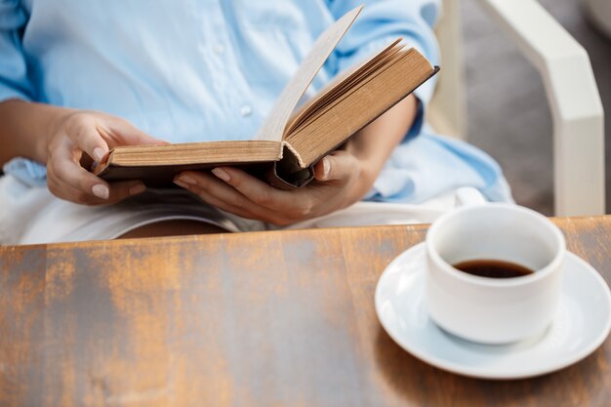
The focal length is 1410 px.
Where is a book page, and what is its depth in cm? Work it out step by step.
Location: (305, 77)
Opposite edges: (263, 139), (359, 6)
Apparent size = sqrt((359 - 263)^2 + (139 - 6)^2) = 164 px
True size: about 11.4 cm
Distance = focal length * true size / apparent size = 1410 * 11.4 / 164 = 98.0 cm
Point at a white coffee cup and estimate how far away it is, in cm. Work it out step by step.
Location: (490, 293)
Opposite edges: (464, 338), (523, 208)
Apparent size = sqrt((523 - 464)^2 + (338 - 208)^2) = 143 px
True size: about 8.1 cm
Distance = focal length * true size / apparent size = 1410 * 8.1 / 143 = 79.9 cm
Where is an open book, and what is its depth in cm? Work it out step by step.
Location: (290, 124)
Opposite edges: (108, 180), (427, 62)
Apparent size = sqrt((427 - 108)^2 + (180 - 62)^2) = 340 px
True size: about 22.4 cm
Distance = focal length * true size / apparent size = 1410 * 22.4 / 340 = 92.9 cm
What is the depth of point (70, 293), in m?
0.869
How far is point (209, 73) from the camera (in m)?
1.166
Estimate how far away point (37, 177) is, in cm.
115.9
